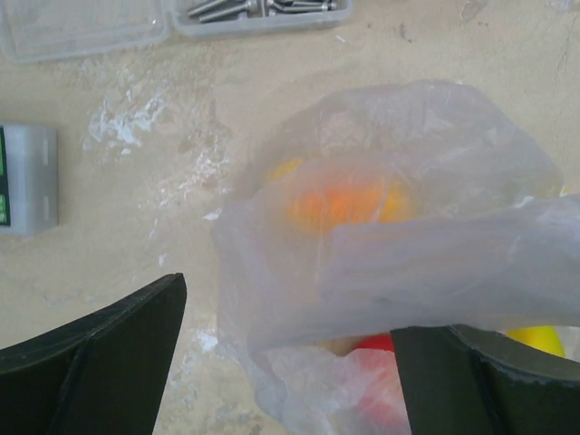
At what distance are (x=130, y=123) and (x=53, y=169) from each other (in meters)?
0.073

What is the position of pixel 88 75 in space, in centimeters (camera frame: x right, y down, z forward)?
(-16.5, -11.6, 32.5)

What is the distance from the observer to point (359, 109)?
1.099 feet

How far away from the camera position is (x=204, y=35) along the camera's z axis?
0.323 m

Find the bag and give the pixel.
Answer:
(458, 254)

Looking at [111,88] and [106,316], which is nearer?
[106,316]

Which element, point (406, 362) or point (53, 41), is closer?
point (406, 362)

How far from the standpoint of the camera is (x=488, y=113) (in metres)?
0.340

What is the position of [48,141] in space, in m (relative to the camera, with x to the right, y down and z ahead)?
(-0.192, -0.060, 0.315)

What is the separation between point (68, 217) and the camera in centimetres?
34.3

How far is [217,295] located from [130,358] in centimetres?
25.9

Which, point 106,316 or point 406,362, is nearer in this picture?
point 106,316

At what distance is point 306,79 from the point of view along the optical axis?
1.087ft

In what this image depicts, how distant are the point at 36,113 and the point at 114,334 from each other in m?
0.309

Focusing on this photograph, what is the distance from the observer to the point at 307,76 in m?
0.331

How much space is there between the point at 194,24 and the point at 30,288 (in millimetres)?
271

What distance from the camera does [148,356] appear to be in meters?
0.116

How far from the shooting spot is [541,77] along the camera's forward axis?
33.7 centimetres
